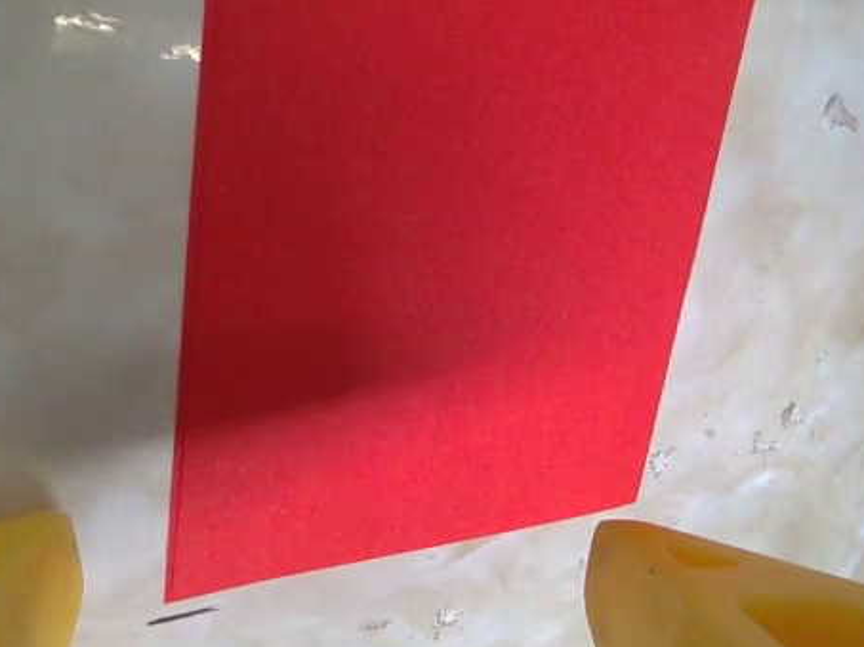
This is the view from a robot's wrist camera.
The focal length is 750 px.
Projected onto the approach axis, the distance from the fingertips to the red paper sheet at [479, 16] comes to 3.9 centimeters.
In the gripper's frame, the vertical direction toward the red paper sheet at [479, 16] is up.
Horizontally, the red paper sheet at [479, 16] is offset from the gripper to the right.
